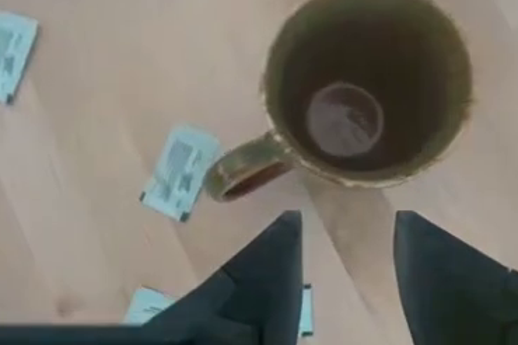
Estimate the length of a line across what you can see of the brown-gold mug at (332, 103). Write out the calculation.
Real size ≈ 9.1 cm
Endpoints: (266, 70), (438, 157)
Apparent size = √((438 - 266)² + (157 - 70)²) = 193 px
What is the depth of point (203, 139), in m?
0.32
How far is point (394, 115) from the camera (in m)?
0.30
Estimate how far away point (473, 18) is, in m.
0.33
